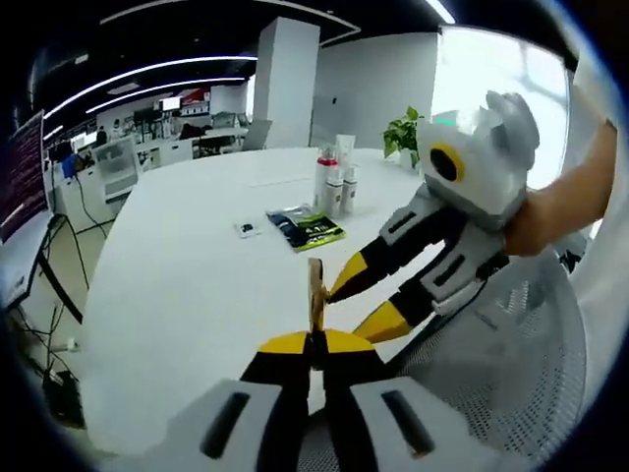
1. which is nearer, the point at (426, 335) or the point at (477, 149)
the point at (477, 149)
2. How far is the point at (426, 335) located from the point at (298, 144)? In cm, please. Roughly is fine. Don't use digits.
three hundred twenty centimetres
3. How much distance separates the camera from the point at (211, 147)? In cm, please. Roughly is fine. Don't use digits.
two hundred thirty-seven centimetres
4. What is the Euclidean distance between the point at (477, 149) and the point at (211, 147)? In cm, please. Roughly is fine. Don't use digits.
two hundred ninety-nine centimetres
5. I need to know: is the point at (441, 126) over 4 centimetres from the camera?
yes
6. What distance separates the point at (298, 144) from the camera? In cm, please. Roughly is fine. Don't use digits.
two hundred ninety-eight centimetres
7. Please determine how far apart the point at (441, 126) and the point at (368, 61) are. In cm, please. Roughly is fine. Don't use digits.
three hundred fifty centimetres
8. From where the camera stands, is the point at (257, 241) or the point at (368, 61) closer?
the point at (257, 241)
